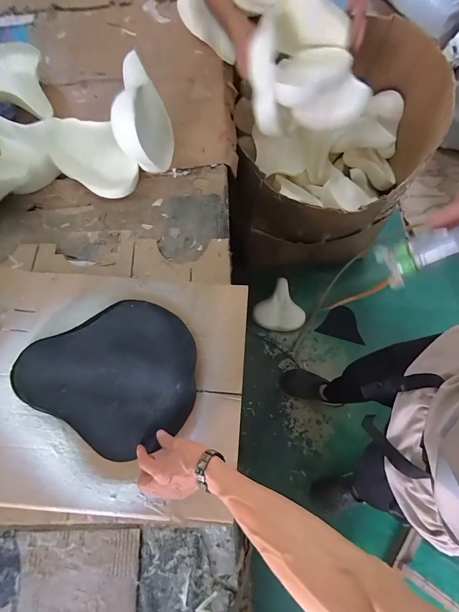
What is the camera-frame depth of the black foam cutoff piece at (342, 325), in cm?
135.2
